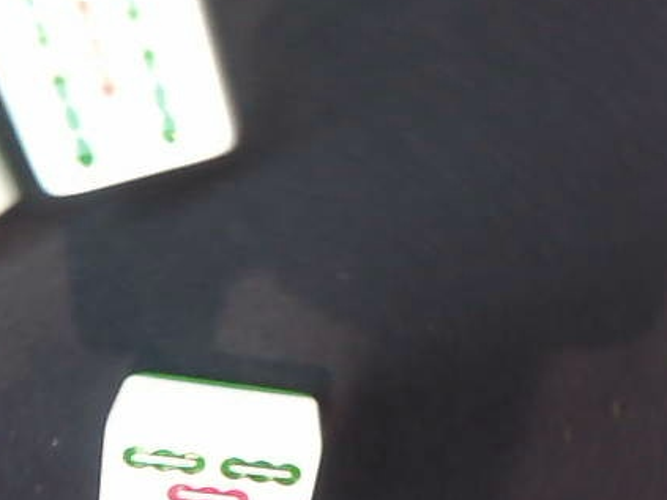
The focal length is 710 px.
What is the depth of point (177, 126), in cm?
12.4
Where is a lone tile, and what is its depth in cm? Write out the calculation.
Pixel: (212, 469)
Opposite edges: (100, 458), (315, 480)
Apparent span = √((315 - 100)² + (480 - 458)²) = 216 px
True span ≈ 4.5 cm
Depth = focal length × true span / apparent span = 710 × 4.5 / 216 = 14.8 cm
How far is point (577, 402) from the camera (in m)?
0.17
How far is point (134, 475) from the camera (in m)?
0.15
